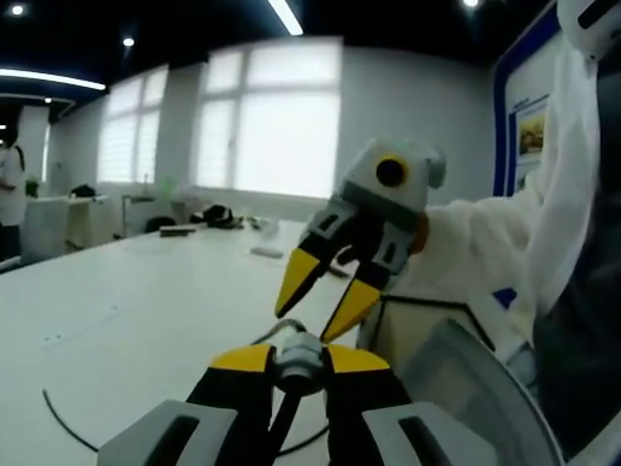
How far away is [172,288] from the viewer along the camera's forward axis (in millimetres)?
700

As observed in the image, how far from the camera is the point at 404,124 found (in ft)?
7.141

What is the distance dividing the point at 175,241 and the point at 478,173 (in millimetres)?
2610

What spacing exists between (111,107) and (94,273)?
3.955 meters

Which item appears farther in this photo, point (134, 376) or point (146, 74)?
point (146, 74)

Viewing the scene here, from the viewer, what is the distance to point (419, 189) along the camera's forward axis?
0.653 feet

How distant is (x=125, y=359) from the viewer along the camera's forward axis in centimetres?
35.7

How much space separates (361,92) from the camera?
86.59 inches

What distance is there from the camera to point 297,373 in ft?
0.293

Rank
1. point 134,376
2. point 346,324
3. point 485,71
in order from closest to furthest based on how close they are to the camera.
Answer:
1. point 346,324
2. point 134,376
3. point 485,71

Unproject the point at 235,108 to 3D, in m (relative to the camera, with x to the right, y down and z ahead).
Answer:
(-0.821, -1.379, 2.497)

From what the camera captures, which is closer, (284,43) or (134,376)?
(134,376)

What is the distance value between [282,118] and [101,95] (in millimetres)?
3600

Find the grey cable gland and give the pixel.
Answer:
(294, 353)

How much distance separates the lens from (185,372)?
379 mm

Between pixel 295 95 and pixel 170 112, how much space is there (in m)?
1.679

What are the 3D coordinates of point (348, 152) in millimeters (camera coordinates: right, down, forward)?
(371, -776, 2354)

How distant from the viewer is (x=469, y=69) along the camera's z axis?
1865mm
